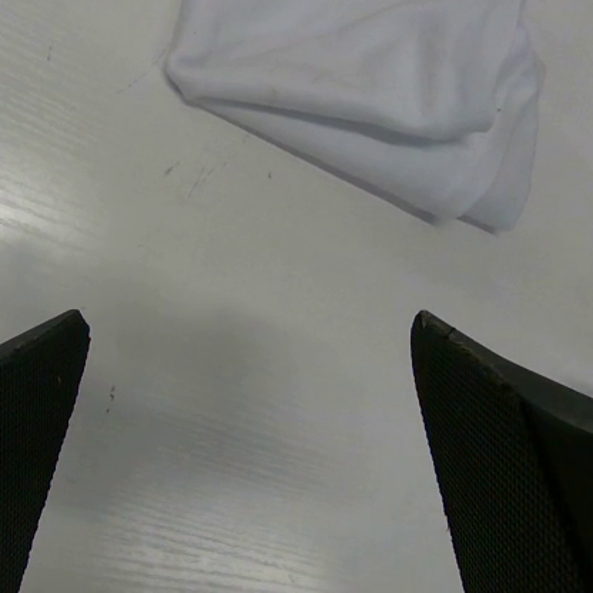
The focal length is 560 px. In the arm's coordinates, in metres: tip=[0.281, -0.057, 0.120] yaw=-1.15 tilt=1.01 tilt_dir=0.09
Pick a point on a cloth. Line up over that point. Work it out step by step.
Cloth: pixel (358, 36)
Where the gripper would land: (142, 302)
Gap right in the image ≈ 0.092 m
Gap up in the image ≈ 0.124 m
Image right, in the arm's axes = (cos(yaw), sin(yaw)) = (cos(-1.15), sin(-1.15)) = (0.408, -0.913)
Image up, in the arm's axes = (-sin(yaw), cos(yaw)) = (0.913, 0.408)
Move = gap right × image right + gap up × image up = 0.092 × (0.408, -0.913) + 0.124 × (0.913, 0.408) = (0.151, -0.033) m
Goal = tip + move = (0.281, -0.057) + (0.151, -0.033) = (0.432, -0.090) m
Length of the move = √(0.151² + (-0.033)²) = 0.155 m
Lined up already (within 0.02 m)? 0.155 ≥ 0.02, so no
